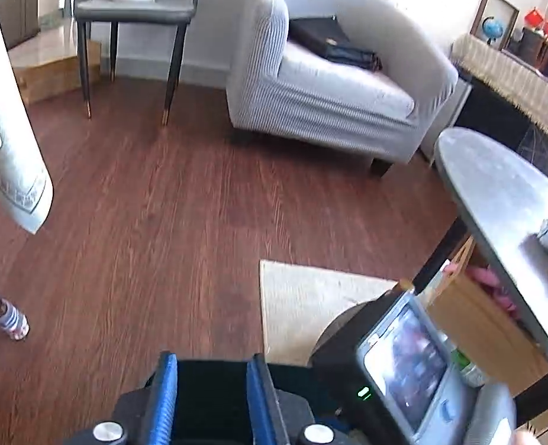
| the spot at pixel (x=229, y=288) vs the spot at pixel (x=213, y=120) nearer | The spot at pixel (x=229, y=288). |
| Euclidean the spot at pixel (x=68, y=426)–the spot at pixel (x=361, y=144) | 117 centimeters. |
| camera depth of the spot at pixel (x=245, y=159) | 122 centimeters. |
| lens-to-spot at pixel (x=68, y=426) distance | 47 centimeters. |
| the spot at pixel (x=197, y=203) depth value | 98 centimeters. |
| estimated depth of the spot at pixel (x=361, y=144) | 123 centimeters. |
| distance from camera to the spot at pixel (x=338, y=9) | 134 centimeters. |
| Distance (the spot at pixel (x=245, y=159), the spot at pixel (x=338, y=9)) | 81 centimeters. |
